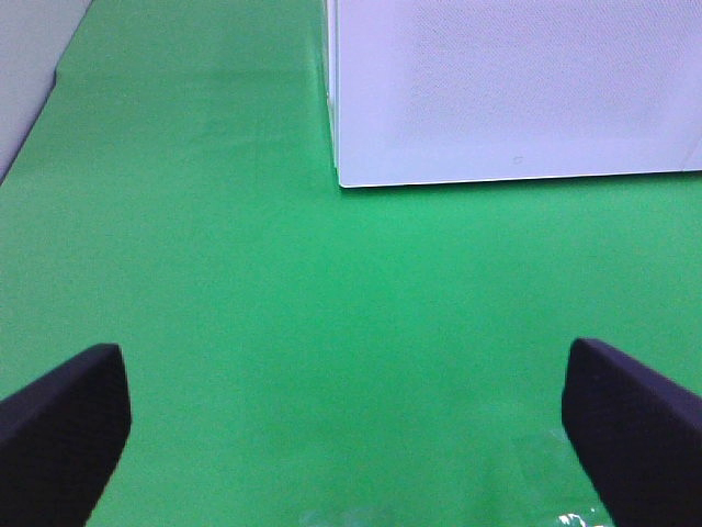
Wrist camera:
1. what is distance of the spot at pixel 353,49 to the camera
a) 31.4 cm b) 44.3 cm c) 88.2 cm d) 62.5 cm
b
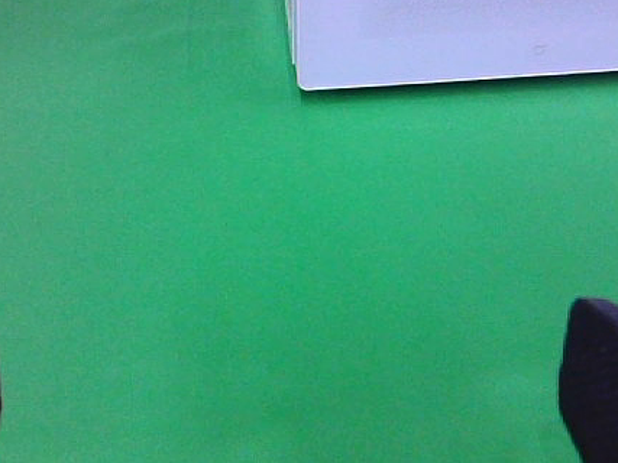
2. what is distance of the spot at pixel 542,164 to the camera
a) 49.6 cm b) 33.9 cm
a
